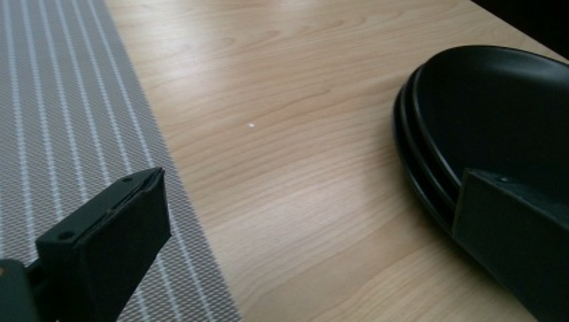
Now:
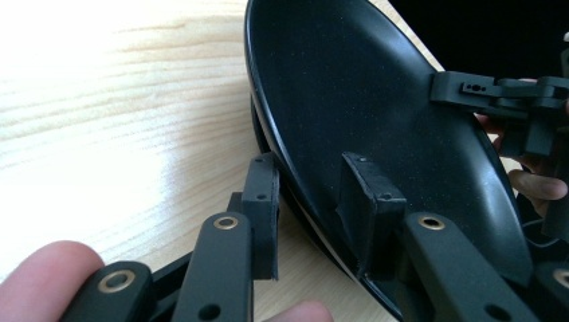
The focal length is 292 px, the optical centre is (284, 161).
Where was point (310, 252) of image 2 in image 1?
[464, 266]
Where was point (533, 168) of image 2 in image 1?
out of view
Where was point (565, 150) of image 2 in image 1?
out of view
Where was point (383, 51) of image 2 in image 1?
[512, 78]
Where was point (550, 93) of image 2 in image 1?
out of view
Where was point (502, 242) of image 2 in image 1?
out of view
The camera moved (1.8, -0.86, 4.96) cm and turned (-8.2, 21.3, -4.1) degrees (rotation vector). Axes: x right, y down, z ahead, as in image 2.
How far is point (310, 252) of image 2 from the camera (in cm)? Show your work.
In image 1: (464, 266)
Lens distortion: small
Corrected for the turn = (464, 266) rotated by (8.2, -21.3, 4.1) degrees = (328, 217)
Shift in y = 217 - 252 = -35 px
Pixels from centre = 217 - 161 = 56 px
Depth = (focal length * move down - pixels from centre * move ahead) / shift = (292 * (-0.86) - 56 * 4.96) / (-35) = (-251.12 - 277.76) / (-35) = -528.88 / (-35) = 15.1 cm
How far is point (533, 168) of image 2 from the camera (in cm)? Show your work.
In image 1: out of view, so can't triangulate
Estimated depth ≈ 23.9 cm
